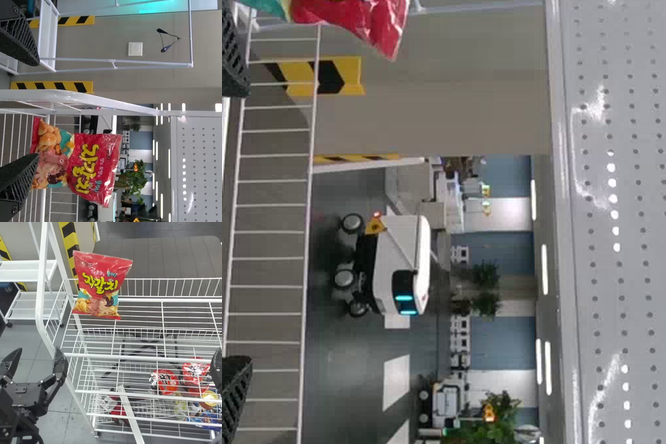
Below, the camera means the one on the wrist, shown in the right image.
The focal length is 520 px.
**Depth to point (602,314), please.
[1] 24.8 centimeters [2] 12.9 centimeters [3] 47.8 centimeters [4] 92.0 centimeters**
3

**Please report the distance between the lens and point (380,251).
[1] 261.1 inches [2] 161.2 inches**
2

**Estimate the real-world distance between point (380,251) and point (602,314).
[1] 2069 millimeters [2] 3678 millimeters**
2

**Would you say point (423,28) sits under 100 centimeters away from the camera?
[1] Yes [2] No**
2

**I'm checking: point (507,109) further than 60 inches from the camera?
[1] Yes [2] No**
1

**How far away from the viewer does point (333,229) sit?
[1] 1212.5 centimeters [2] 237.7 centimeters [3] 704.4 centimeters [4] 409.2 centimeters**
4

